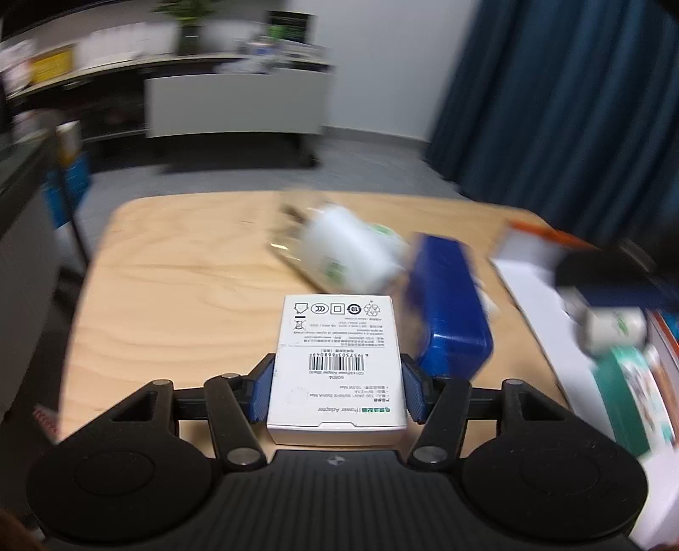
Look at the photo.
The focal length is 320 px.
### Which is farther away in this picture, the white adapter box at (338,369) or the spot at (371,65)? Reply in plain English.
Of the white adapter box at (338,369) and the spot at (371,65), the one with the larger depth is the spot at (371,65).

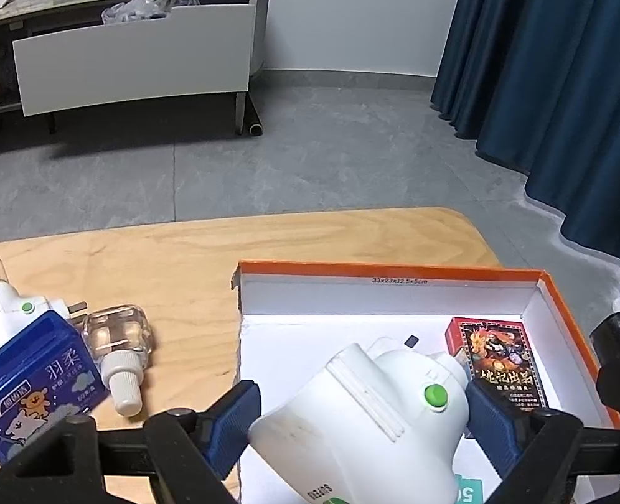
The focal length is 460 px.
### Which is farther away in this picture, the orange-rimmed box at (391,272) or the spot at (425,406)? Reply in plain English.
Of the orange-rimmed box at (391,272) and the spot at (425,406), the one with the larger depth is the orange-rimmed box at (391,272).

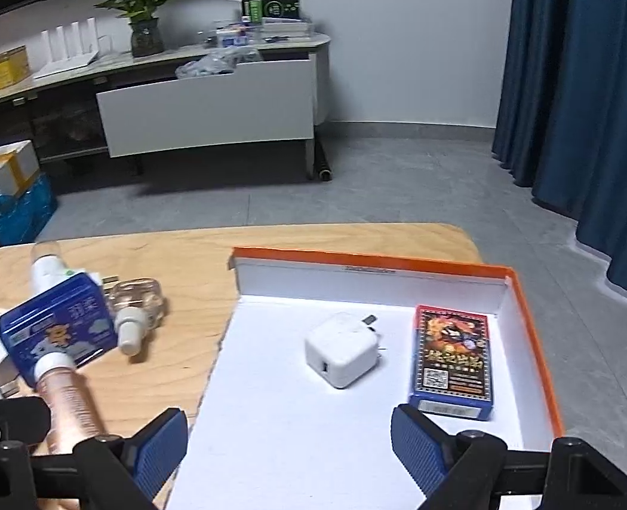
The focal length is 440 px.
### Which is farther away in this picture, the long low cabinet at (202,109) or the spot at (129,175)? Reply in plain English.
Of the long low cabinet at (202,109) and the spot at (129,175), the one with the larger depth is the spot at (129,175).

